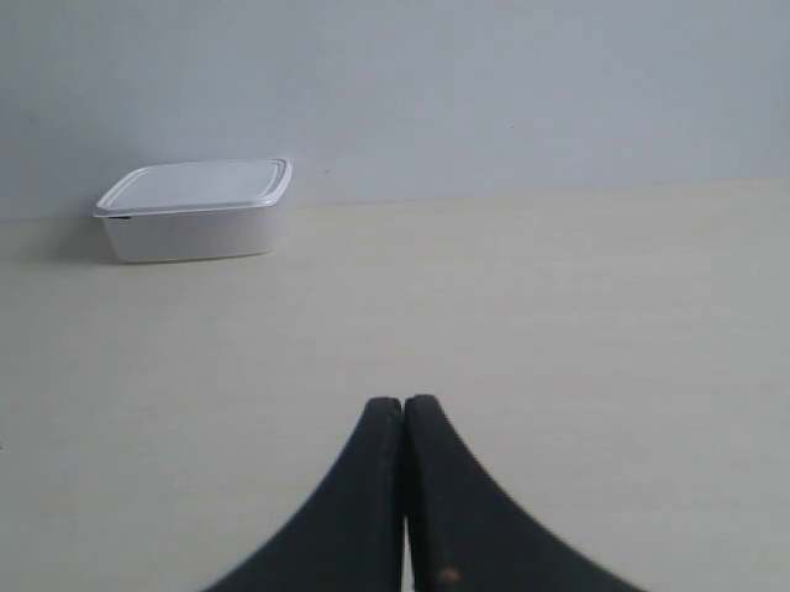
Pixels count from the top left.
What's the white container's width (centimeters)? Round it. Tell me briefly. Roughly 18 cm.
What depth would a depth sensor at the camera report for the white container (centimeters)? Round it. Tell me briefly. Roughly 59 cm from the viewpoint.
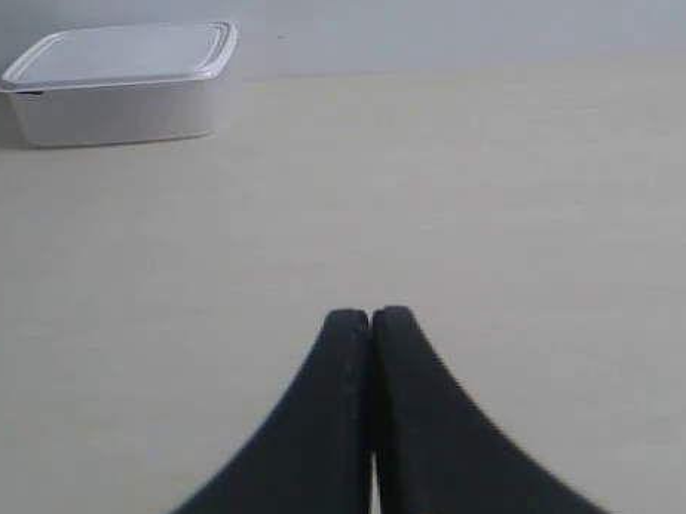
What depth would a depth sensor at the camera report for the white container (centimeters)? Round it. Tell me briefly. Roughly 59 cm from the viewpoint.
